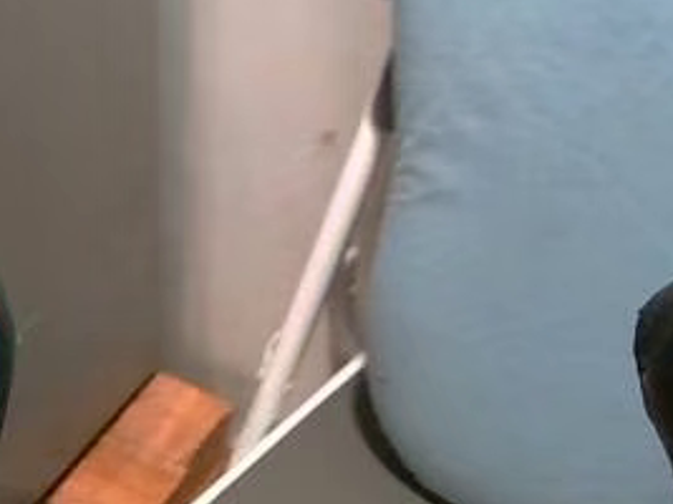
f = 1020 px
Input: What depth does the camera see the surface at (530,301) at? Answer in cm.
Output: Roughly 54.7 centimeters.
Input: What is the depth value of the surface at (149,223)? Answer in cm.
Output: Roughly 91.0 centimeters.
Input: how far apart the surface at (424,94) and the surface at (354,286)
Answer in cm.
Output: Roughly 18.1 centimeters.
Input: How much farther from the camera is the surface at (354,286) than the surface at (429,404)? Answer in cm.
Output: Roughly 11.9 centimeters.
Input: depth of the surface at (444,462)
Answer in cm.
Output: Roughly 59.3 centimeters.
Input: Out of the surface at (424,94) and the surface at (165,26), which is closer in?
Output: The surface at (424,94).
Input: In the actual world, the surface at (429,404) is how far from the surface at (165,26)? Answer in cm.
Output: Roughly 43.0 centimeters.
